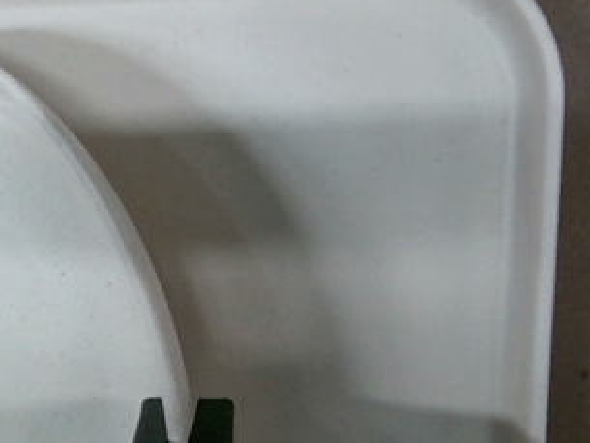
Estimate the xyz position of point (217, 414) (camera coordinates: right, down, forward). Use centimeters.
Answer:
(-1.6, 3.9, 15.2)

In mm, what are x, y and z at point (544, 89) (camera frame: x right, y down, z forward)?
(48, -25, 146)

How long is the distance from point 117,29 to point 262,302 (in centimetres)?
7.6

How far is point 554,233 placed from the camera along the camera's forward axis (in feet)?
0.487

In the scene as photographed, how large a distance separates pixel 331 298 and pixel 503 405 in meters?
0.041

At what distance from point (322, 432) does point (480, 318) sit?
0.044 m

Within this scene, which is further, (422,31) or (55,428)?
(55,428)

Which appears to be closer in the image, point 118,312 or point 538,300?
point 538,300

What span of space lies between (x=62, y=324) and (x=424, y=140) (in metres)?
0.096

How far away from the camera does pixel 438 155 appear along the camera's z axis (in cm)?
15.8

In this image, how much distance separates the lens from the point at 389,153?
16.2 centimetres

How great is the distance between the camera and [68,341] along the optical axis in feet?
0.593

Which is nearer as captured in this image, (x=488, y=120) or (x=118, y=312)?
(x=488, y=120)

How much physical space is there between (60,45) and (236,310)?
0.081 m

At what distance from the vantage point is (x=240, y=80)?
171mm

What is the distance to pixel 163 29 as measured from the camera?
176mm

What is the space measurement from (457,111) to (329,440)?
0.254ft

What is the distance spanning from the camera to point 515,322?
15.6cm

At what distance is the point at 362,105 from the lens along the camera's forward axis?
0.534 feet

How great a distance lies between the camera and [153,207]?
18.1 cm

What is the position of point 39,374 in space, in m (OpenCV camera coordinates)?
(-0.064, 0.038, 0.185)
